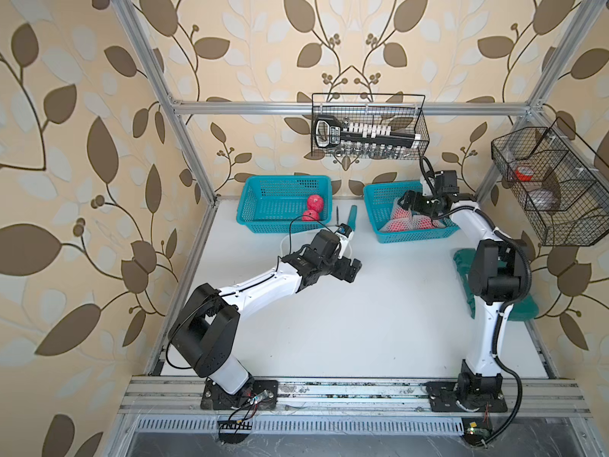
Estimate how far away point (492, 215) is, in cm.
118.2
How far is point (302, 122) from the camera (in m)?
0.993
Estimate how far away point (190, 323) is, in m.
0.463
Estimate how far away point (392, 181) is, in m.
1.195
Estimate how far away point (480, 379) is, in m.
0.642
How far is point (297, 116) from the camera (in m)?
0.984
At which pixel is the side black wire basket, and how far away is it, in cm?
(568, 198), 75.0 cm
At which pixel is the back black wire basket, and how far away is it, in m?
(359, 127), 0.829 m
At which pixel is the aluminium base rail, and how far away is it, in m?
(554, 396), 0.764 m
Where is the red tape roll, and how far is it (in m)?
(524, 173), 0.821 m
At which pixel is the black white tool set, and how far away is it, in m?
(330, 131), 0.851 m
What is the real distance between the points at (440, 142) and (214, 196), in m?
0.975
